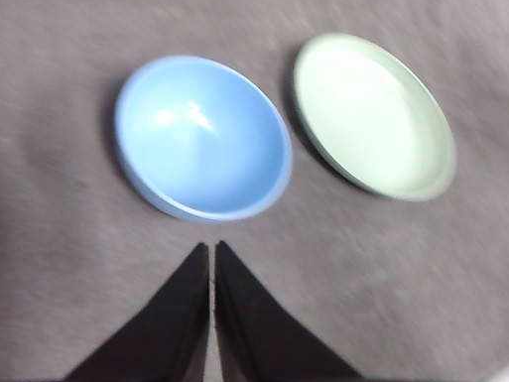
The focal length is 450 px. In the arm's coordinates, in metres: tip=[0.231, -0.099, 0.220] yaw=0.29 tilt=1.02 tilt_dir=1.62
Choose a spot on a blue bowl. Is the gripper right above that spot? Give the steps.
Blue bowl: at (203, 144)
Going straight down, the gripper lands at: (94, 376)
Error right in the image ≈ 0.062 m
Error up in the image ≈ 0.180 m
Image right, in the arm's axes = (cos(yaw), sin(yaw)) = (cos(0.29), sin(0.29)) = (0.958, 0.286)
Image up, in the arm's axes = (-sin(yaw), cos(yaw)) = (-0.286, 0.958)
Move = error right × image right + error up × image up = 0.062 × (0.958, 0.286) + 0.180 × (-0.286, 0.958) = (0.008, 0.190) m
Target = tip + move = (0.231, -0.099) + (0.008, 0.190) = (0.239, 0.091) m
Distance to move = √(0.008² + 0.190²) = 0.190 m
Lined up (within 0.02 m)? 0.190 ≥ 0.02, so no
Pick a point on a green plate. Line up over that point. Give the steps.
Green plate: at (374, 121)
Going straight down, the gripper lands at: (94, 376)
Error right in the image ≈ 0.265 m
Error up in the image ≈ 0.268 m
Image right, in the arm's axes = (cos(yaw), sin(yaw)) = (cos(0.29), sin(0.29)) = (0.958, 0.286)
Image up, in the arm's axes = (-sin(yaw), cos(yaw)) = (-0.286, 0.958)
Move = error right × image right + error up × image up = 0.265 × (0.958, 0.286) + 0.268 × (-0.286, 0.958) = (0.177, 0.333) m
Target = tip + move = (0.231, -0.099) + (0.177, 0.333) = (0.408, 0.234) m
Distance to move = √(0.177² + 0.333²) = 0.377 m
Lined up before moving (within 0.02 m)? 0.377 ≥ 0.02, so no
